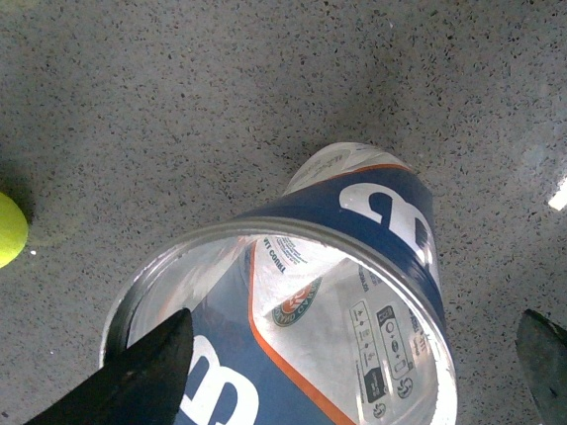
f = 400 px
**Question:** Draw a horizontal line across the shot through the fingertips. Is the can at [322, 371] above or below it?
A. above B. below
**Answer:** B

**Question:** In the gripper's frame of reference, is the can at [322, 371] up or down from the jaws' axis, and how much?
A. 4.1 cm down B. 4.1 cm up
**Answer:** A

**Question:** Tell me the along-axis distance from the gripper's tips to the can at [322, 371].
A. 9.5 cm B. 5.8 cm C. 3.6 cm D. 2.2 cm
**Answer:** D

